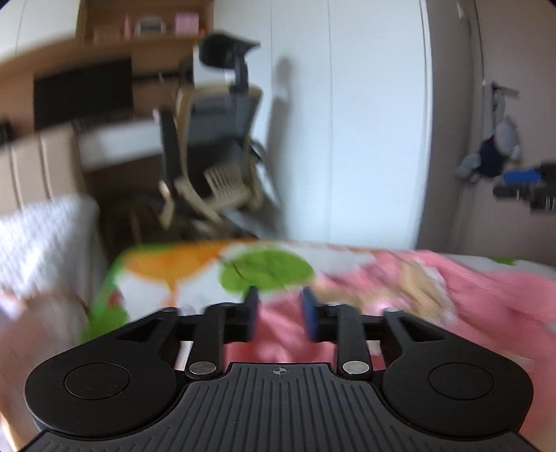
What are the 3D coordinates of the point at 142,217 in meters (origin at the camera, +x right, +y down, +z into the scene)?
(-0.854, -0.080, 1.464)

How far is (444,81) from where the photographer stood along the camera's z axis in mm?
592

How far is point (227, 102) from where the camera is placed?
884 millimetres

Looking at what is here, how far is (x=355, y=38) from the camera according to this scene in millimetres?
659

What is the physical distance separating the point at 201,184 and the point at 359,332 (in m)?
0.970

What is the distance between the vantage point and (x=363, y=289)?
1.185 ft

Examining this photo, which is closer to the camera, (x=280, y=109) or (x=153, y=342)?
(x=153, y=342)

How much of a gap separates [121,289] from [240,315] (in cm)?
41.0

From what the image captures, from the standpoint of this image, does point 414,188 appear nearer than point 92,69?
Yes

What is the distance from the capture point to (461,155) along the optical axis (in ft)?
2.776

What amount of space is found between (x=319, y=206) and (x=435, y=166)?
511 mm

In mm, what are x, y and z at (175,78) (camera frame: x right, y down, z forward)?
(-741, -1082, 1514)

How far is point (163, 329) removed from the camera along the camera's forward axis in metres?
0.078

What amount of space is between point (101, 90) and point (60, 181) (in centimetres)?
69.7

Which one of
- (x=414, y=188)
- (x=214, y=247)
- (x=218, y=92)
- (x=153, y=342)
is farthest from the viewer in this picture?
(x=218, y=92)

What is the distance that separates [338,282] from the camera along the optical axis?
38.4 centimetres

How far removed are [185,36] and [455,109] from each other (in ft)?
5.627

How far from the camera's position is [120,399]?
1.65 inches

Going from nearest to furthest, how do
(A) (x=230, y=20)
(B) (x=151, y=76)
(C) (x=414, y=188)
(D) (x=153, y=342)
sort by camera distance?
(D) (x=153, y=342) < (C) (x=414, y=188) < (A) (x=230, y=20) < (B) (x=151, y=76)

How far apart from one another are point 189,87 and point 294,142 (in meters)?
0.518

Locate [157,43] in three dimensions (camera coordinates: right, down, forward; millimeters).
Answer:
(-840, -1284, 1300)

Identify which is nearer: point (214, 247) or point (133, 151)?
point (214, 247)

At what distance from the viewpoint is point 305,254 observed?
458mm
